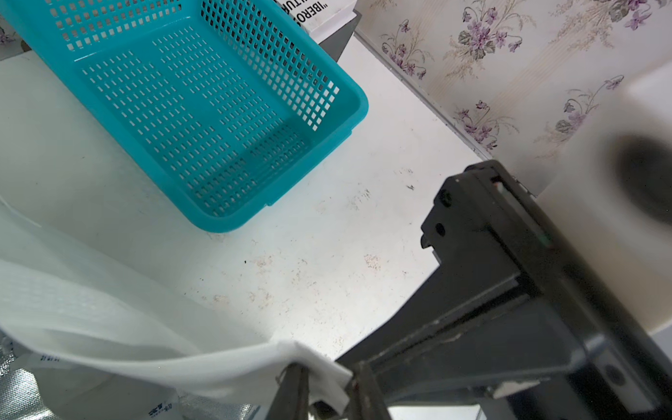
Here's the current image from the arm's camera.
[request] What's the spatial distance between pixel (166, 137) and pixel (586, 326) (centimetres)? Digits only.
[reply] 43.9
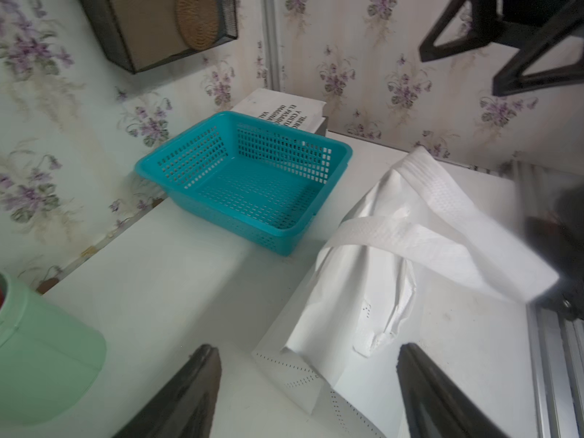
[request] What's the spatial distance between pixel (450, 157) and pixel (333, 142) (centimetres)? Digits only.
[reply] 43.4
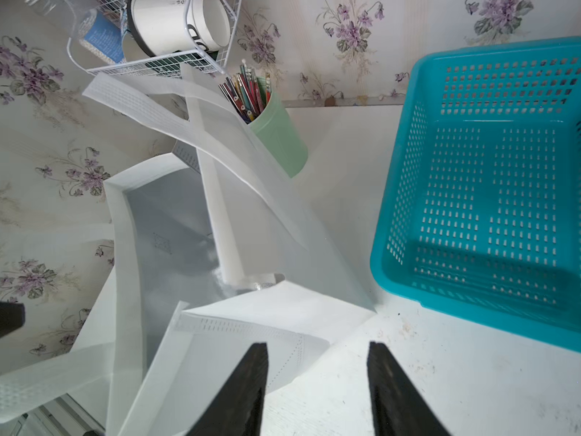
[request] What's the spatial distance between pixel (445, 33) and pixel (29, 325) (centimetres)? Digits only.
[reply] 98.7
